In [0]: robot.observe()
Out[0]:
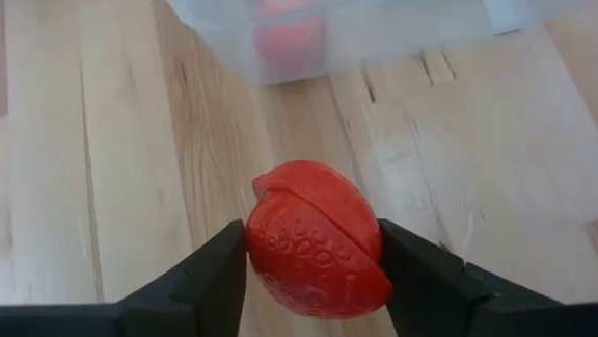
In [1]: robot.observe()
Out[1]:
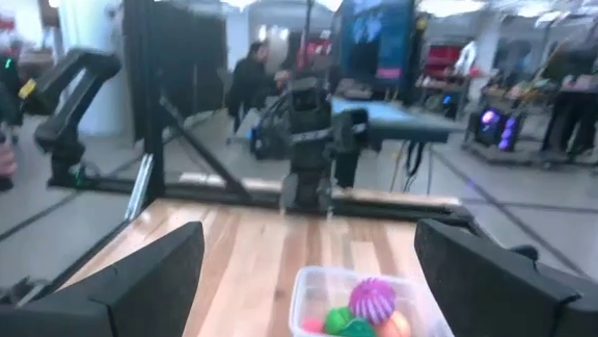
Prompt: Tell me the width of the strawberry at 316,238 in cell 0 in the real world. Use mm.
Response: 37 mm

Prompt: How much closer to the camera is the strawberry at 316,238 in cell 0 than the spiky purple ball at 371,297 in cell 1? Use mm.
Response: 301 mm

